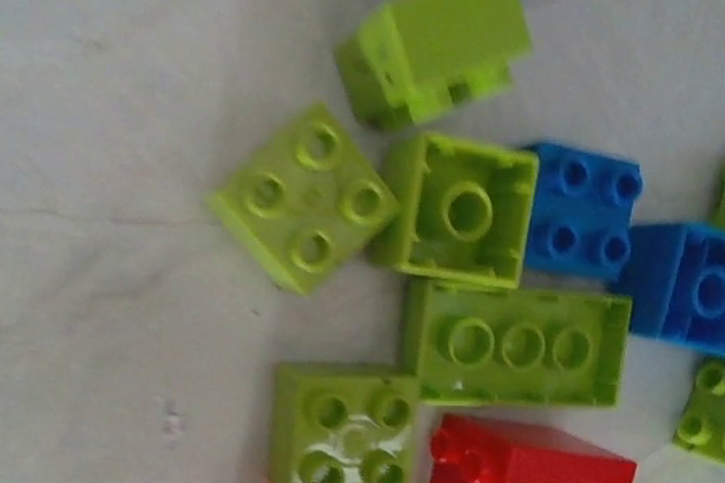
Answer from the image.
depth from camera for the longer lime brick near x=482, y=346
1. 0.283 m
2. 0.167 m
2
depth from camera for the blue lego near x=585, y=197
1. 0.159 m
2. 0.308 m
1
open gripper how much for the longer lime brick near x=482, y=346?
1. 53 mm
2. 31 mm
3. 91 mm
2
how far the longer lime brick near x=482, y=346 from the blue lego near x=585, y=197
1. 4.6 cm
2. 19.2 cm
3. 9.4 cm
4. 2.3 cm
1
